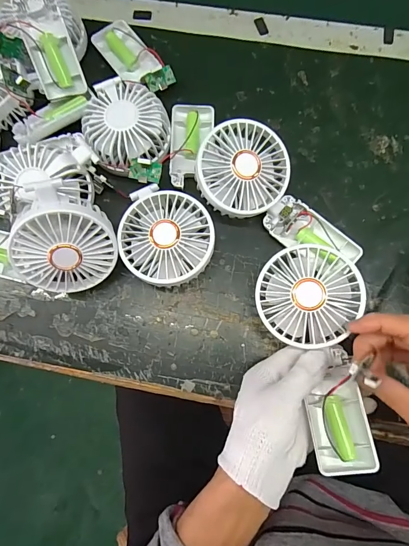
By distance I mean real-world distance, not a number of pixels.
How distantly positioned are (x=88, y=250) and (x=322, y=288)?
0.663 ft

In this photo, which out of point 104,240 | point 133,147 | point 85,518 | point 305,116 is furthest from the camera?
point 85,518

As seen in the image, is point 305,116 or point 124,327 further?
point 305,116

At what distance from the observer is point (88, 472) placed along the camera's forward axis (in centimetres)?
102.4

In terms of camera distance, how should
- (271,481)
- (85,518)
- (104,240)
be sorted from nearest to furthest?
(271,481)
(104,240)
(85,518)

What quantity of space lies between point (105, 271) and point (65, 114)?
0.18m

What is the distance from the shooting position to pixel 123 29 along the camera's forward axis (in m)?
0.40

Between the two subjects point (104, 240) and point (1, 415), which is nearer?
point (104, 240)

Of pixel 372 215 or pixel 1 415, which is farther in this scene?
pixel 1 415

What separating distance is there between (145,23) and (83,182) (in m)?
0.23

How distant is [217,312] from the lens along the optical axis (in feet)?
1.11

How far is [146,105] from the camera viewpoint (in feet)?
1.15

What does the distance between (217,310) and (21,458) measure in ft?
3.39

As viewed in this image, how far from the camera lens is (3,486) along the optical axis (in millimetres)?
1037

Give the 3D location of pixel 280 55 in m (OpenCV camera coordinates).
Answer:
(0.088, -0.253, 0.404)

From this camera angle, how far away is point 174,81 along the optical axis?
38.2 centimetres

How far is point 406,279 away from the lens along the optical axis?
33.9 centimetres

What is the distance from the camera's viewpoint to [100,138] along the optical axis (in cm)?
33.8

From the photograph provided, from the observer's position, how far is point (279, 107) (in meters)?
0.39

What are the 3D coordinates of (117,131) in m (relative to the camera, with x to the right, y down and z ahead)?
(-0.085, -0.137, 0.336)

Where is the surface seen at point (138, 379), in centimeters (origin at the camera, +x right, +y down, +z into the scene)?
(-6.2, 10.1, 32.8)

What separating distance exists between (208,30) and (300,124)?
0.541 ft

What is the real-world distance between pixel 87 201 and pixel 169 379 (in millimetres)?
192
